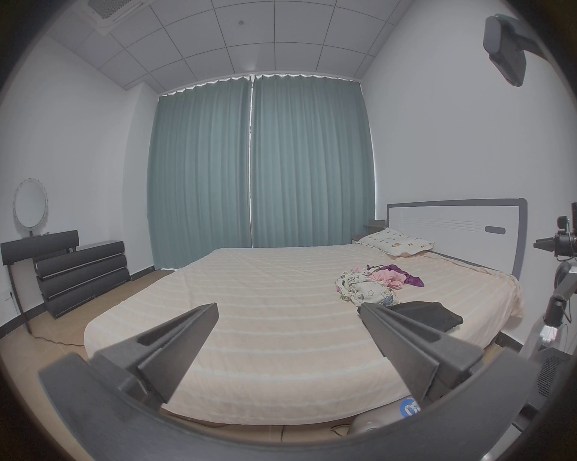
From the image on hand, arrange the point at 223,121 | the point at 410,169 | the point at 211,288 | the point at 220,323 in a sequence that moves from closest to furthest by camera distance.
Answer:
1. the point at 220,323
2. the point at 211,288
3. the point at 410,169
4. the point at 223,121

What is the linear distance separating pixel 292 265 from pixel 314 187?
1.205 metres

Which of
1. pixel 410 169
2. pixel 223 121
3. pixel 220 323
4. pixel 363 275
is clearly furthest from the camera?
pixel 223 121

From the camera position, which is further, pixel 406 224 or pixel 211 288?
pixel 406 224

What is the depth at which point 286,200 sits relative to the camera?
1.936 m

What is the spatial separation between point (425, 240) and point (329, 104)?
2.109 m

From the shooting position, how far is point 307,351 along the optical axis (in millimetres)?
343

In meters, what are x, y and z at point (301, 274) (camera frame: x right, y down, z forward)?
(0.082, 0.257, 0.893)

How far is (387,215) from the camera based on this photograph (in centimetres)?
168.1

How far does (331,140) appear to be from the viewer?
6.119ft

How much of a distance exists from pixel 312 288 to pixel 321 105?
233.5cm

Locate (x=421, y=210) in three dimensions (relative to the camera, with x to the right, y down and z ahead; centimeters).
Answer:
(123.8, -18.4, 116.6)

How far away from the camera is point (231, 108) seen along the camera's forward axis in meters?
1.737

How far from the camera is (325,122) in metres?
1.833

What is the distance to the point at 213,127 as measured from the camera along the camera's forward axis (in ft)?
5.769

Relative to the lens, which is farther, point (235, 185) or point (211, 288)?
point (235, 185)

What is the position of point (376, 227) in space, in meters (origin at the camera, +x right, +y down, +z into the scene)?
(1.125, -0.041, 1.816)

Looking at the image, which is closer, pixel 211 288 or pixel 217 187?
pixel 211 288

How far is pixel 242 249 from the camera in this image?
1.575 metres

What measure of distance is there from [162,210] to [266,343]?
2341mm

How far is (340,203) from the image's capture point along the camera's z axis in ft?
6.468

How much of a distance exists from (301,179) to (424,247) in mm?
1522

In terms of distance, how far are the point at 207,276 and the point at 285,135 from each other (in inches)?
73.09
